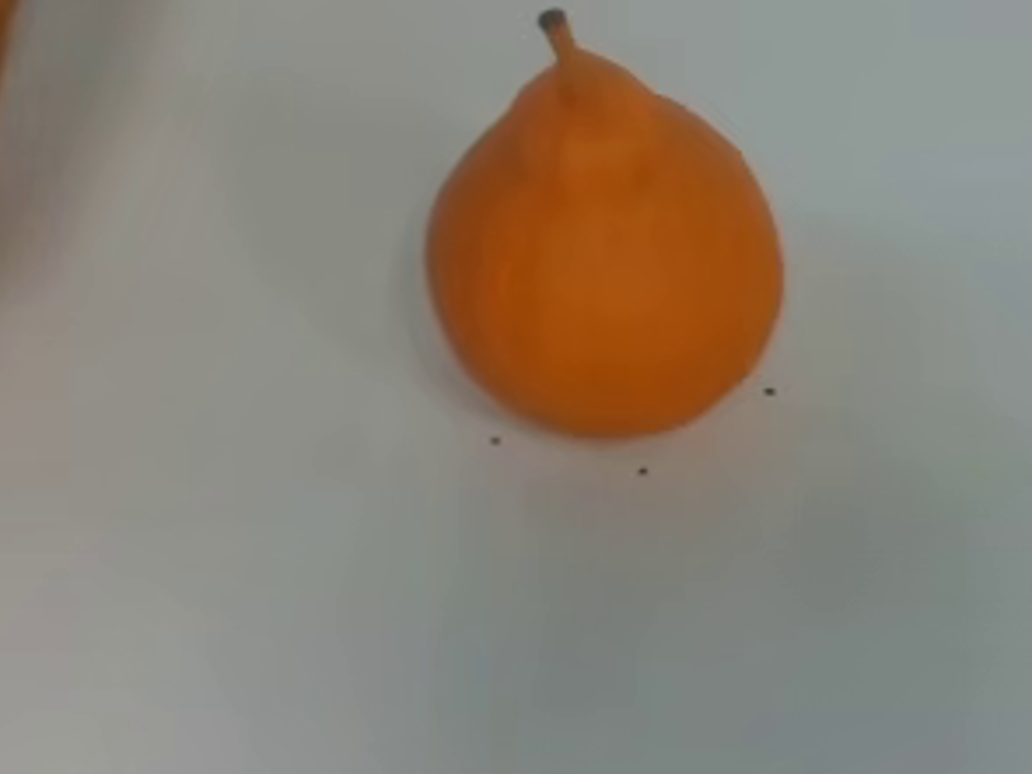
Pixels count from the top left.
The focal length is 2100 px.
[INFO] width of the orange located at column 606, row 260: 8.1 cm.
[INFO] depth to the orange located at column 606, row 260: 44.7 cm.
